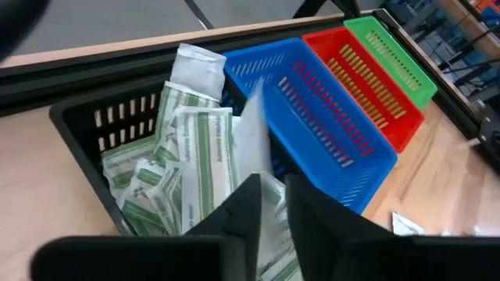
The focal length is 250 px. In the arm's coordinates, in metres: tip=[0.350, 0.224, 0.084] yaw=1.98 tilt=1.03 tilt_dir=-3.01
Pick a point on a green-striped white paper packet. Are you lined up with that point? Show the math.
Green-striped white paper packet: pixel (208, 179)
Going straight down, the gripper lands at: (211, 239)
Offset right in the picture ≈ -0.020 m
Offset up in the picture ≈ 0.020 m
Picture right, in the arm's axes = (cos(yaw), sin(yaw)) = (cos(1.98), sin(1.98)) = (-0.398, 0.917)
Picture up, in the arm's axes = (-sin(yaw), cos(yaw)) = (-0.917, -0.398)
Move = offset right * picture right + offset up * picture up = -0.020 * (-0.398, 0.917) + 0.020 * (-0.917, -0.398) = (-0.010, -0.026) m
New position = tip + move = (0.350, 0.224) + (-0.010, -0.026) = (0.340, 0.198) m
Length of the move = sqrt((-0.010)^2 + (-0.026)^2) = 0.028 m
Lined up (within 0.02 m)? 0.028 >= 0.02, so no
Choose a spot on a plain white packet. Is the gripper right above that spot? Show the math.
Plain white packet: pixel (198, 63)
Going straight down, the gripper lands at: (211, 239)
Offset right in the picture ≈ -0.040 m
Offset up in the picture ≈ 0.091 m
Picture right, in the arm's axes = (cos(yaw), sin(yaw)) = (cos(1.98), sin(1.98)) = (-0.398, 0.917)
Picture up, in the arm's axes = (-sin(yaw), cos(yaw)) = (-0.917, -0.398)
Move = offset right * picture right + offset up * picture up = -0.040 * (-0.398, 0.917) + 0.091 * (-0.917, -0.398) = (-0.068, -0.073) m
New position = tip + move = (0.350, 0.224) + (-0.068, -0.073) = (0.282, 0.151) m
Length of the move = sqrt((-0.068)^2 + (-0.073)^2) = 0.100 m
Lined up (within 0.02 m)? 0.100 >= 0.02, so no
